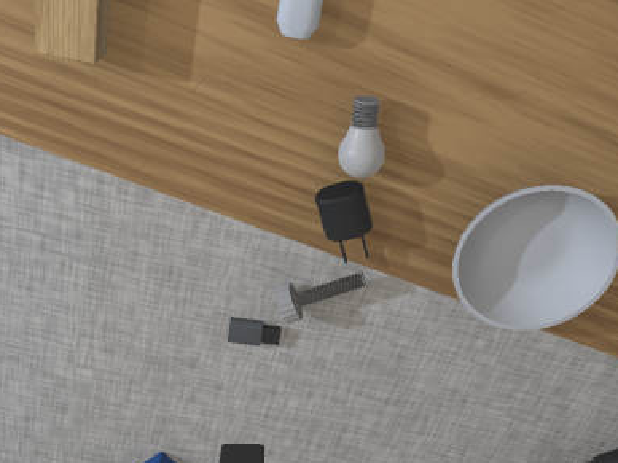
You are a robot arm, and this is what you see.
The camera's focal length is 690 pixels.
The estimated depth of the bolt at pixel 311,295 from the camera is 415 mm.
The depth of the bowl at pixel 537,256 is 419 mm.
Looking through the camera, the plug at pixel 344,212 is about 382 mm away.
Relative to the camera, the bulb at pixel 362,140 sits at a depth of 367 mm.
